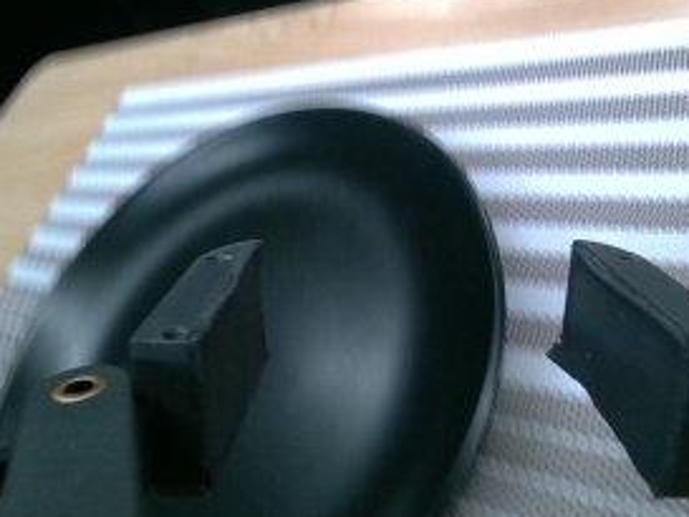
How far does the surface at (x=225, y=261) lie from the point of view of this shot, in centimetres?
about 9.4 cm
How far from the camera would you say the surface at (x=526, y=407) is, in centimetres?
about 15.9 cm
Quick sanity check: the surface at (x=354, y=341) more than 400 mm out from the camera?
nope
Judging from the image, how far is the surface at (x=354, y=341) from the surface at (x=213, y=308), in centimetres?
about 12.0 cm
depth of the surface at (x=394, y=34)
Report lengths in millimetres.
about 278 mm
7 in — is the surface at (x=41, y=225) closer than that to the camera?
nope
